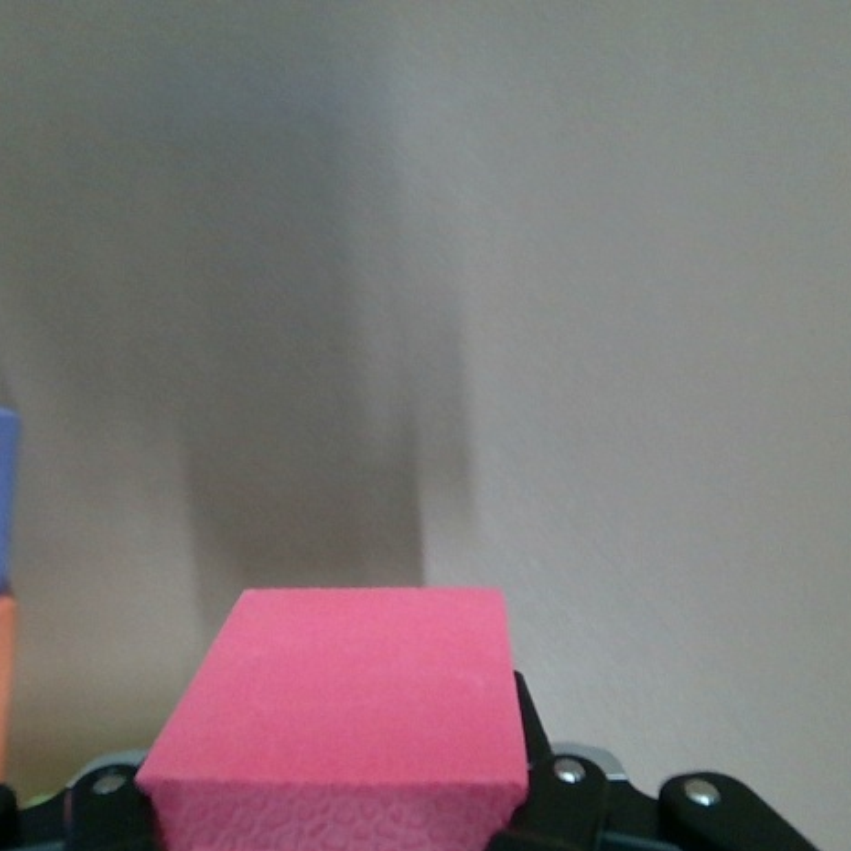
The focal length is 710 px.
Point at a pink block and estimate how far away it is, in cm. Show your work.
Location: (341, 740)
Opposite edges: (161, 732), (520, 732)
Apparent span = 520 - 161 = 359 px
Physical span ~ 6.0 cm
Depth = focal length * physical span / apparent span = 710 * 6.0 / 359 = 11.9 cm
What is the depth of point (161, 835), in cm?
10.4
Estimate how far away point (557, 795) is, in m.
0.107
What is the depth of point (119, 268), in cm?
22.8
